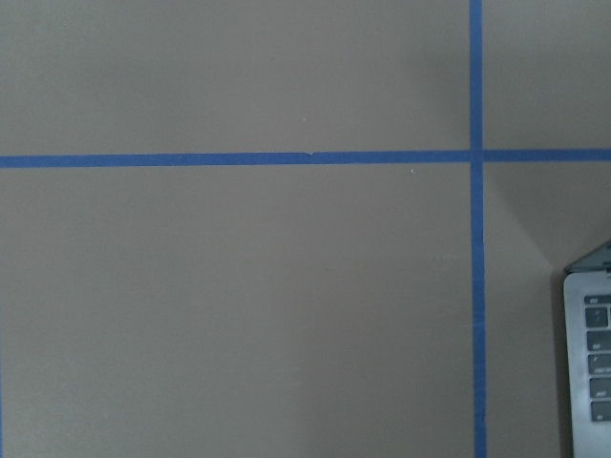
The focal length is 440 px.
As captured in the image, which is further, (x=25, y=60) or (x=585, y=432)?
(x=25, y=60)

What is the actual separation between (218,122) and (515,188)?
24.7 cm

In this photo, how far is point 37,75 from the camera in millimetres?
370

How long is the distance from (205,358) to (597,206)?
341mm

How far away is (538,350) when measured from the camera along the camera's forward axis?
0.358 m

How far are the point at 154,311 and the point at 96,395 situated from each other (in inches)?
3.42

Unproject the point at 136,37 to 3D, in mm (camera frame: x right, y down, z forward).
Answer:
(-140, -160, 366)

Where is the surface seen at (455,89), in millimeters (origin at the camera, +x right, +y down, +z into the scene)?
(121, -115, 358)

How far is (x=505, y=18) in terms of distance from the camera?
356 mm

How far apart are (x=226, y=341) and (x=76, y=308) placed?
129mm

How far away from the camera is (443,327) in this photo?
360 mm

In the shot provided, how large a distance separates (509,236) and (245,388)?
0.816 ft

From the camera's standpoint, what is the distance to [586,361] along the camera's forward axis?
13.55 inches

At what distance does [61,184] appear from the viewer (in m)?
0.370

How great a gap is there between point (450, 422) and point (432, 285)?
0.369 ft

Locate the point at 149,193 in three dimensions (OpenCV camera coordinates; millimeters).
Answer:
(-129, -31, 368)

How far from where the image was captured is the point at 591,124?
354 mm

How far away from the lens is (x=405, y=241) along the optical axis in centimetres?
36.1

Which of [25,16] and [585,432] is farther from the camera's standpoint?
[25,16]

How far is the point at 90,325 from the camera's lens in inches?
14.61
